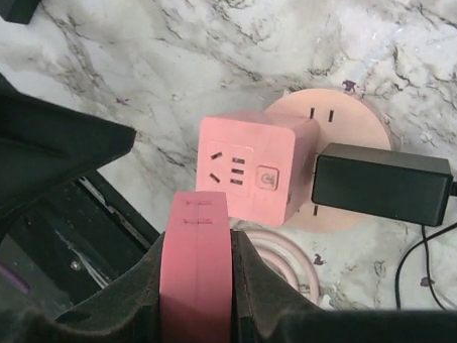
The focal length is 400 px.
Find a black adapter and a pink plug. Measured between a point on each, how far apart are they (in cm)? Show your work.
Black adapter: pixel (395, 185), depth ≈ 21.0 cm
Pink plug: pixel (256, 154), depth ≈ 22.4 cm
Difference in the image plane ≈ 7.5 cm
Depth difference = 22.4 − 21.0 = 1.4 cm
Straight-line distance = √(difference in the image plane² + depth difference²) = √(7.5² + 1.4²) = 7.6 cm
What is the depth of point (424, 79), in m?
0.26
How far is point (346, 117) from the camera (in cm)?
25.5
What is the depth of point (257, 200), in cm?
23.0
